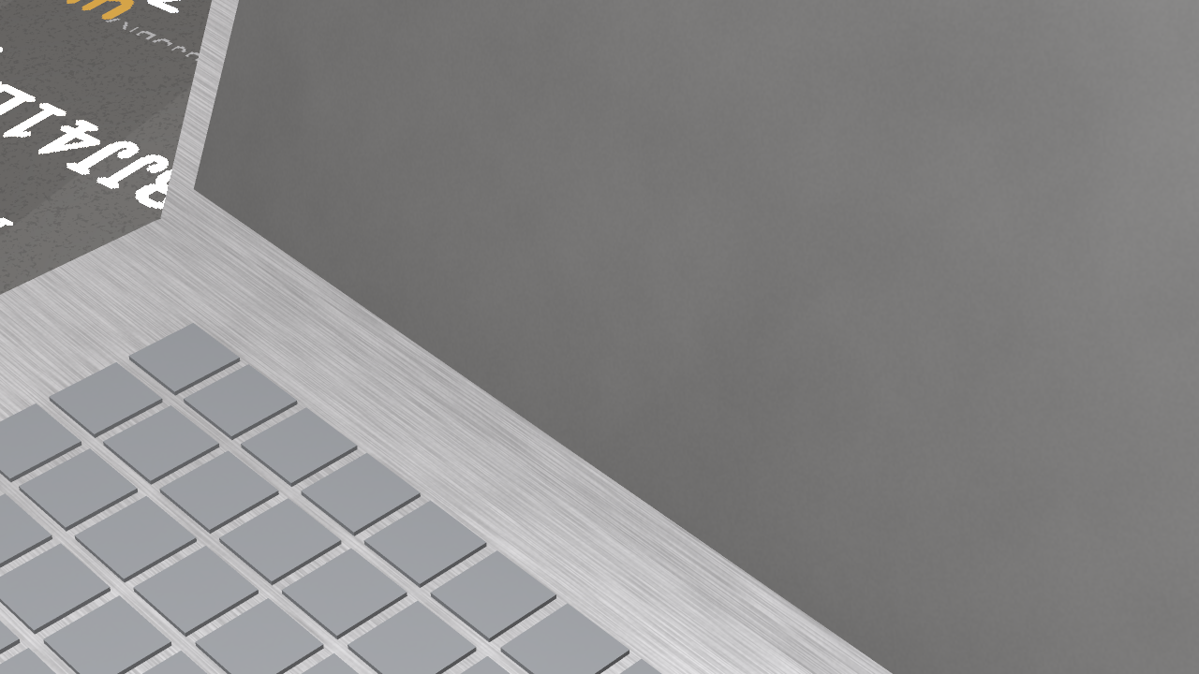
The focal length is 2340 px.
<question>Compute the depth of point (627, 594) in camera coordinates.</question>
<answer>16.6 inches.</answer>
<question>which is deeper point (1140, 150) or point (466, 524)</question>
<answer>Point (466, 524).</answer>
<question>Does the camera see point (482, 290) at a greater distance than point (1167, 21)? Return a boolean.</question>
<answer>True</answer>
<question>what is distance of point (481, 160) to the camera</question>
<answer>17.7 inches.</answer>
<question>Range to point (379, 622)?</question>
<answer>16.4 inches.</answer>
